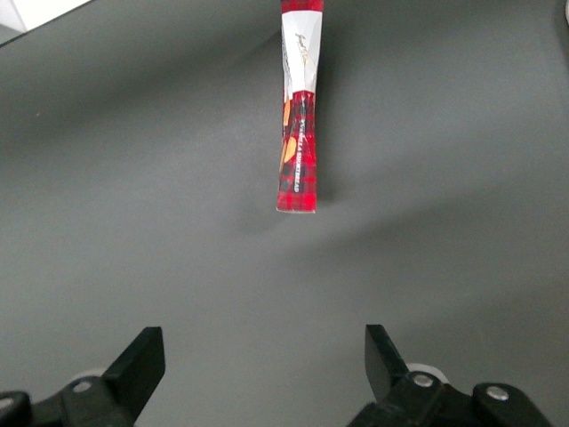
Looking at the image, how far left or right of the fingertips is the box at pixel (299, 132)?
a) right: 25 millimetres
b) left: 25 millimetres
a) right: 25 millimetres
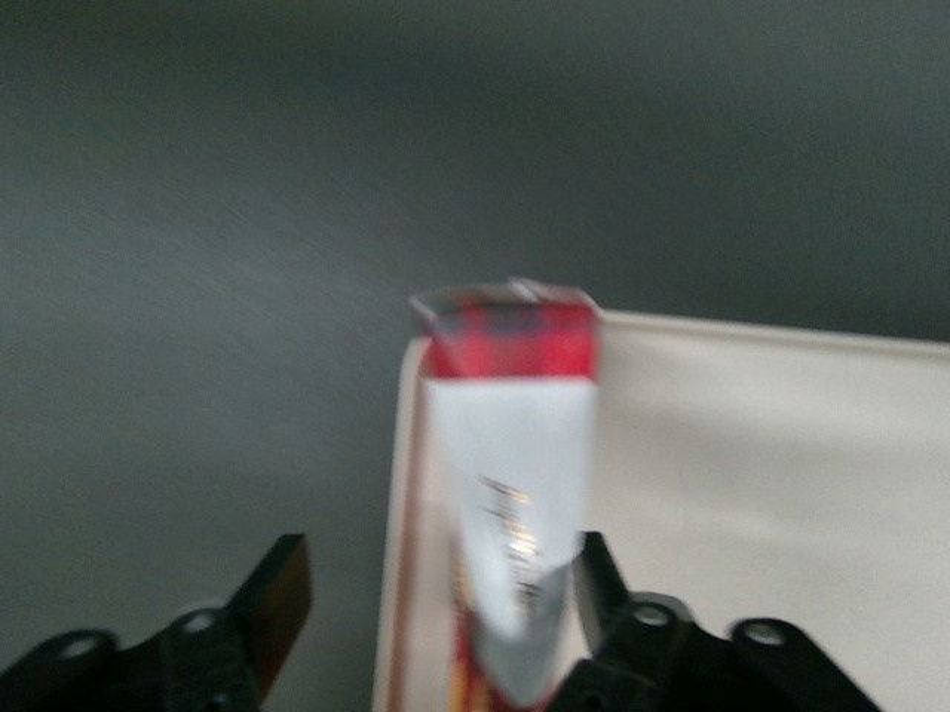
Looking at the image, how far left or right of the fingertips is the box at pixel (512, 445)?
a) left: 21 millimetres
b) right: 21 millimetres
b) right: 21 millimetres
